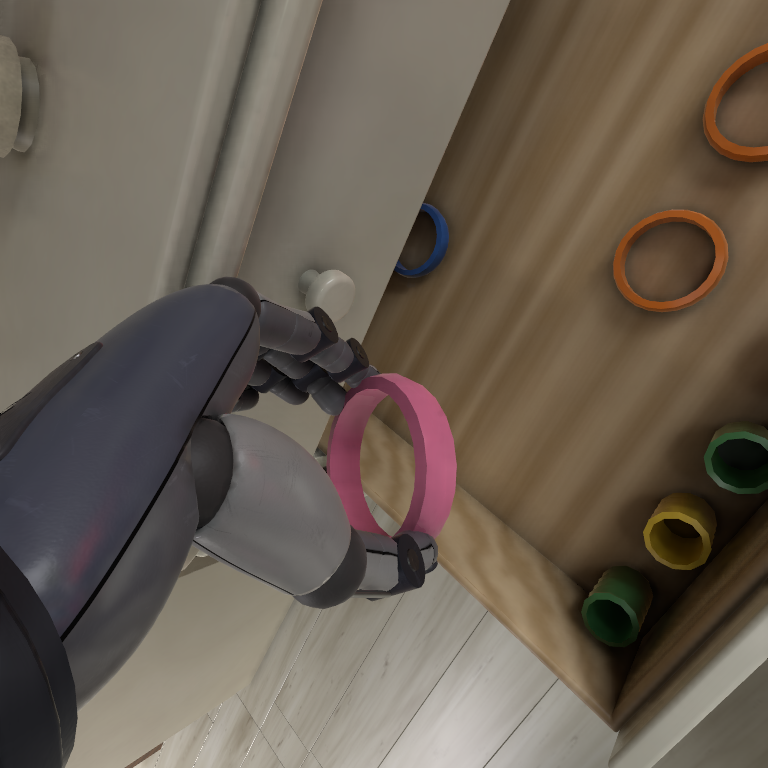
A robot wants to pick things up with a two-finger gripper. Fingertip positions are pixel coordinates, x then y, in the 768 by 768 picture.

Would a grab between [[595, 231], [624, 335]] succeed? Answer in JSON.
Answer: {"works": false, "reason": "slips"}

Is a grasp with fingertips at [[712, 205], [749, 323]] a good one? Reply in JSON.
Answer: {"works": false, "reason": "slips"}

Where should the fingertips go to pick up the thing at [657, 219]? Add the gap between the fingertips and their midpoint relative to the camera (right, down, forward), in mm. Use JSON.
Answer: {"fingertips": [[619, 304], [726, 216]], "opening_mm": 90, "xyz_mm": [217, -92, 370]}

